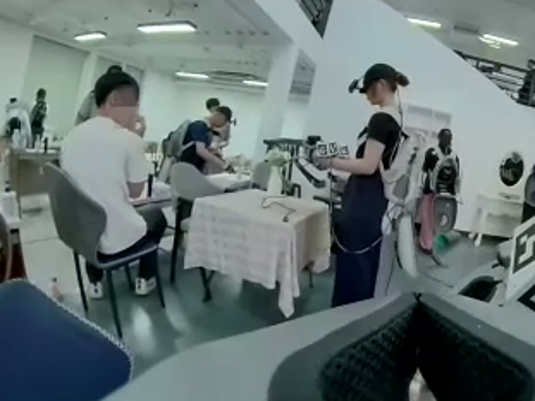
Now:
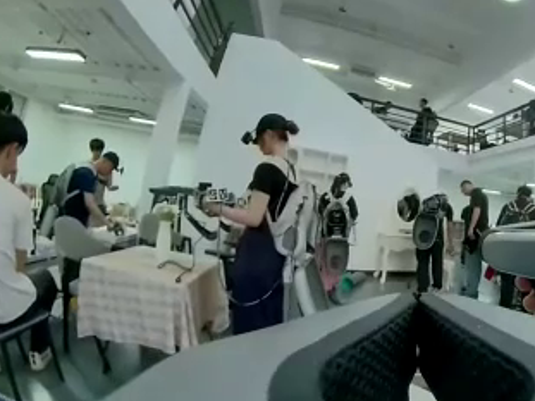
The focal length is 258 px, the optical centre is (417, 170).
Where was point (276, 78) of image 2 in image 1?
[380, 36]
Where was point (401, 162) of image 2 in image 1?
[506, 124]
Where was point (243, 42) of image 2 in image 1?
[346, 3]
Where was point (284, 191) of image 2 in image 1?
[397, 141]
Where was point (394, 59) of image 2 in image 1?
[499, 15]
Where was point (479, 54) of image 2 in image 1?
out of view
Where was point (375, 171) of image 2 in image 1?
[479, 132]
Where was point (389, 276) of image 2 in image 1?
[484, 239]
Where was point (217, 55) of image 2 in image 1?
[322, 17]
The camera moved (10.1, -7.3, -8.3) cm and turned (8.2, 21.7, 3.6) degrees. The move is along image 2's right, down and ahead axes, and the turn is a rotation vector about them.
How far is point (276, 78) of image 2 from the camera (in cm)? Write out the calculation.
Match in image 1: (380, 36)
Lens distortion: too large to triangulate
Estimated depth ≈ 423.1 cm
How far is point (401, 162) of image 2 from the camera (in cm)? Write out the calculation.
Match in image 1: (506, 124)
Lens distortion: small
Corrected for the turn = (506, 124) rotated by (-8.2, -21.7, -3.6) degrees = (403, 161)
Disparity in x = 403 - 401 = 2 px, too small to triangulate
Estimated depth ≈ 535.0 cm
